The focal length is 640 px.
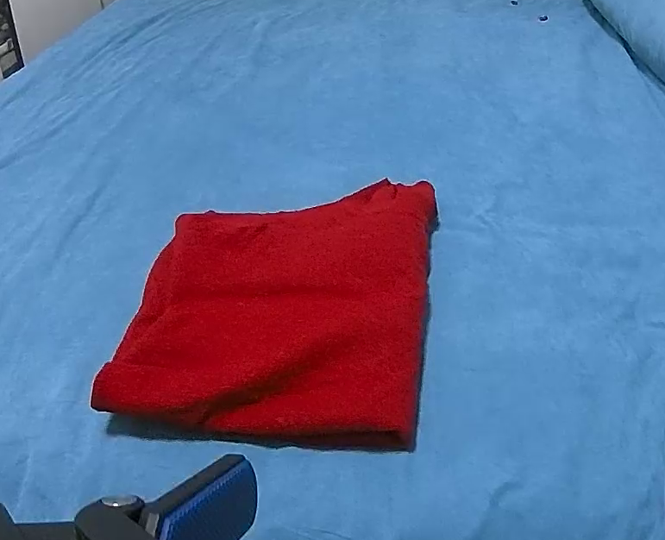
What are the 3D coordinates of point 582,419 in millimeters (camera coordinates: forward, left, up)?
(373, -156, -94)

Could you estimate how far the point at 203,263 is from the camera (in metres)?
0.53

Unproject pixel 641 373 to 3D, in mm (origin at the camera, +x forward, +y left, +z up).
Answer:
(399, -210, -69)

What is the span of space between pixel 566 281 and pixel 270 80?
637 millimetres

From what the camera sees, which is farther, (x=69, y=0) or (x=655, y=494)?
(x=69, y=0)

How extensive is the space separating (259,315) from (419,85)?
0.54 metres

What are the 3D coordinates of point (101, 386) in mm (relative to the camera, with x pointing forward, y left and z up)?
(424, 164, -77)

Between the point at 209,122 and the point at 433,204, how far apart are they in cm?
41.5

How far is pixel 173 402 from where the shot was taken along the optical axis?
0.41 meters

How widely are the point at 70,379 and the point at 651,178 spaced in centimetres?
59.5

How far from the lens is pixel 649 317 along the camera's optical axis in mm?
445

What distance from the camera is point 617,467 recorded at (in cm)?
33.9

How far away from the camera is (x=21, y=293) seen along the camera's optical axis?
0.57 meters

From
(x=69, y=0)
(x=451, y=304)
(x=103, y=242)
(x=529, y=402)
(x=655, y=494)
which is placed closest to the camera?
(x=655, y=494)

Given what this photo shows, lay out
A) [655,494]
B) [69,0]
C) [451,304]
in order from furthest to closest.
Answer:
1. [69,0]
2. [451,304]
3. [655,494]

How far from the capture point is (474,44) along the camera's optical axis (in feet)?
3.42

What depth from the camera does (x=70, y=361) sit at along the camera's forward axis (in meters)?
0.48

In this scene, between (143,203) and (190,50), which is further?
(190,50)

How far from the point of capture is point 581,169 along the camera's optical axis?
65.3 cm

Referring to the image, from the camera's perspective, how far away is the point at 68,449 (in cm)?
40.5

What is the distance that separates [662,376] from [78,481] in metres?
0.40

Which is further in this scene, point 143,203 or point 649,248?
point 143,203

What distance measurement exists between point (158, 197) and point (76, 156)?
0.23 m
